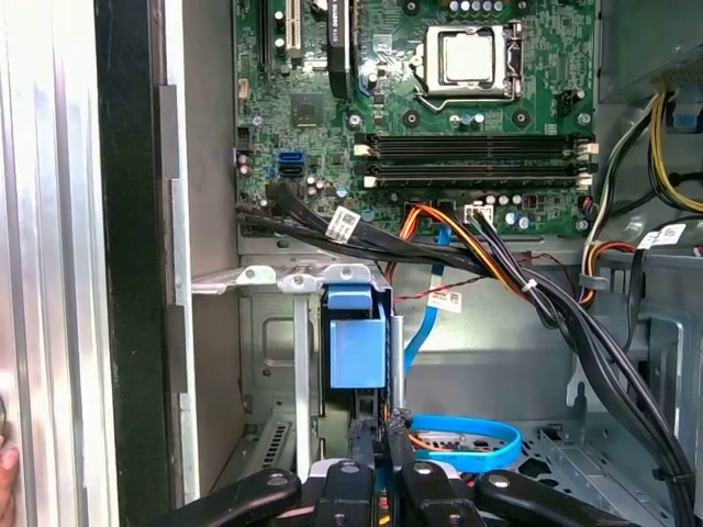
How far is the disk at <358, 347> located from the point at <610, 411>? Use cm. 13.1 centimetres
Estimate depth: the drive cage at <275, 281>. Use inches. 6.4 inches
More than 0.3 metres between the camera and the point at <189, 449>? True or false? false
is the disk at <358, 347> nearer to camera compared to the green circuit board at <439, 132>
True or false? true
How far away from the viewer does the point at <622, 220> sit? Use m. 0.309 metres
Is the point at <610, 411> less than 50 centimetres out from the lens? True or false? true
